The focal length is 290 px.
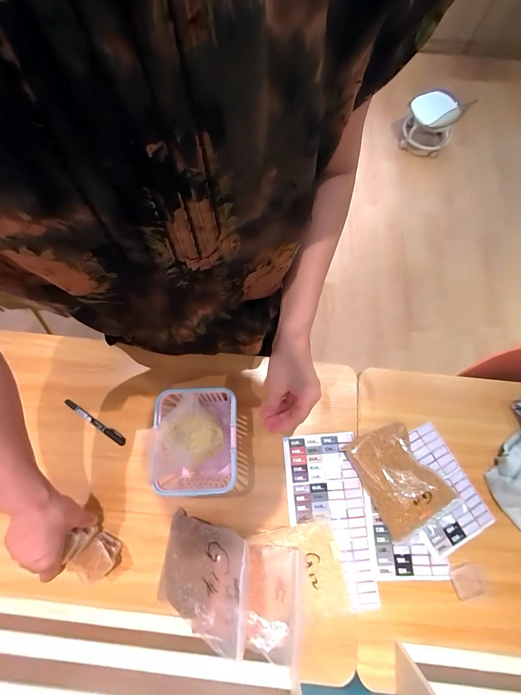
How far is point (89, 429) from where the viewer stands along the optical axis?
20.86 inches

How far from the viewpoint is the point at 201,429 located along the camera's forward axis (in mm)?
456

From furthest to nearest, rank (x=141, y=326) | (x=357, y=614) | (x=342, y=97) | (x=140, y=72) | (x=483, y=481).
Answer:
(x=483, y=481), (x=357, y=614), (x=141, y=326), (x=342, y=97), (x=140, y=72)

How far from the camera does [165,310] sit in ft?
1.000

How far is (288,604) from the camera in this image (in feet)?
1.343

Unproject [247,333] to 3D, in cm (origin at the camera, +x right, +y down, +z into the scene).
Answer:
(-1.9, -2.1, 41.3)

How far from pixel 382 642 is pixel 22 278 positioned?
67.8cm

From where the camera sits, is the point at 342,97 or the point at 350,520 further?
the point at 350,520

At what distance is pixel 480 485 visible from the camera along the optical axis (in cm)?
50.4

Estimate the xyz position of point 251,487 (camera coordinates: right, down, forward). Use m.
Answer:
(-0.015, 0.245, 0.501)

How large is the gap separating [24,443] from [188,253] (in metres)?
0.314

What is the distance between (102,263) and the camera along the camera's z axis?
0.218 metres

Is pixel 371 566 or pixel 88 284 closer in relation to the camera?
pixel 88 284

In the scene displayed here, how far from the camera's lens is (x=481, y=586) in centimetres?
46.6

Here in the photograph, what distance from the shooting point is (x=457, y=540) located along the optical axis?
18.99 inches

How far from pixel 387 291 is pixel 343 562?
126.6 cm

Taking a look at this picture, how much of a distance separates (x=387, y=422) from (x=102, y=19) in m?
0.587

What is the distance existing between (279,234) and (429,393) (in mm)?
465

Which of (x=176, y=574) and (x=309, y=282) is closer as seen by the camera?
(x=309, y=282)

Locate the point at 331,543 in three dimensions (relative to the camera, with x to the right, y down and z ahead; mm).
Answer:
(118, 323, 472)

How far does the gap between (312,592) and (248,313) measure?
0.432 metres

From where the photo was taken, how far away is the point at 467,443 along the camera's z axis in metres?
0.525

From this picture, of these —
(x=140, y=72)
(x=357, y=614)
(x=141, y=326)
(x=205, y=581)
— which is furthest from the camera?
(x=357, y=614)
